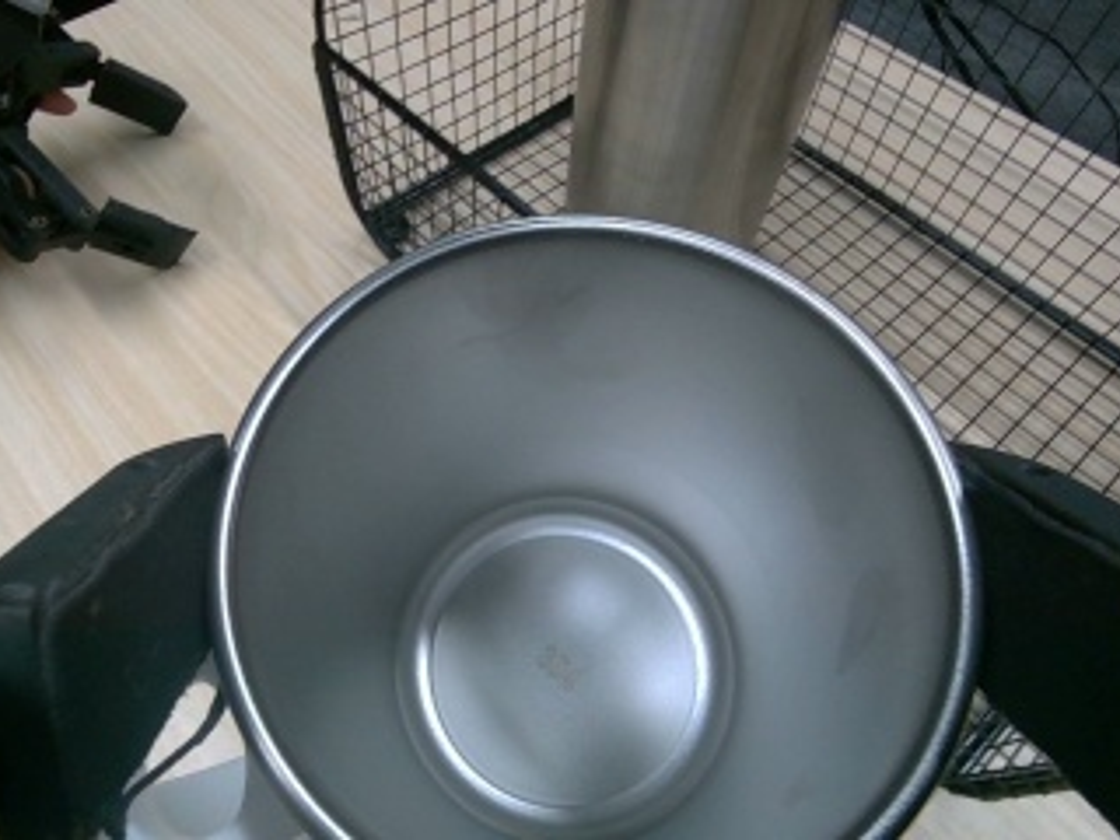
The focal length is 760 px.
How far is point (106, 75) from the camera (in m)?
0.366
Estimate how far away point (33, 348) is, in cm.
33.1
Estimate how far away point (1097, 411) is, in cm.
31.1
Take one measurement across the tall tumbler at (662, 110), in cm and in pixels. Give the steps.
Real size ≈ 7.7 cm
Endpoints: (579, 102), (795, 123)
Size in the image = √((795 - 579)² + (123 - 102)²) = 217 px
